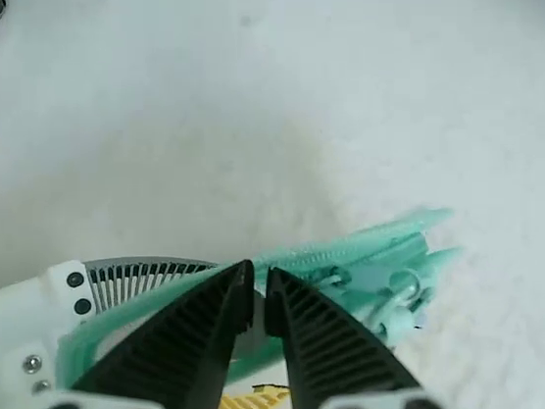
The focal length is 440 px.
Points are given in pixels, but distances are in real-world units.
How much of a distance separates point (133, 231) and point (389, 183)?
0.656 feet

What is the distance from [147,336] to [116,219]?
0.264m

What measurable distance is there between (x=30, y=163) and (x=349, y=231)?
0.257 metres

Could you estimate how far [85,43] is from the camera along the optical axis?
14.67 inches

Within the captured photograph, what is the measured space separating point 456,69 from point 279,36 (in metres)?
0.145

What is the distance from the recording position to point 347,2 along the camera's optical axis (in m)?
0.369

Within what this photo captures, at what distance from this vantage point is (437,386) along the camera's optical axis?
306mm

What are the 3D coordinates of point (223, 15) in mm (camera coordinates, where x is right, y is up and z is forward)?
(-41, 159, 372)

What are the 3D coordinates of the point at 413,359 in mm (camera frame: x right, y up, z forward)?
(99, -109, 312)

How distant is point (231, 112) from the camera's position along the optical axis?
0.357 metres

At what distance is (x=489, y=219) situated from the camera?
1.083ft

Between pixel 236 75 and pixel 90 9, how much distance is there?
139mm

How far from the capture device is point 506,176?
1.104 feet

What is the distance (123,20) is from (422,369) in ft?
1.187

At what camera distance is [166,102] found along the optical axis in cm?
36.0

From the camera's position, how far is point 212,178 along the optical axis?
0.346 meters

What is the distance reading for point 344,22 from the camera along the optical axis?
1.203 feet

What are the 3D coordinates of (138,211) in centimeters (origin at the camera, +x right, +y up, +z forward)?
(-10.3, -0.5, 34.4)
